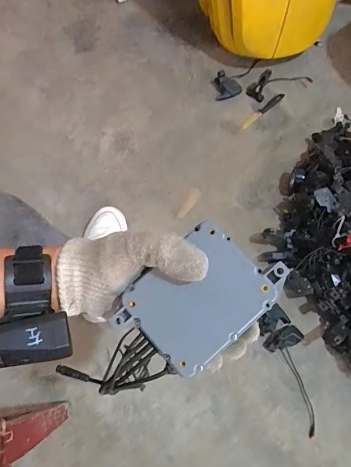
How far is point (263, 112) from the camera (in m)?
0.974
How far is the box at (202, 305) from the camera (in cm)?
27.3
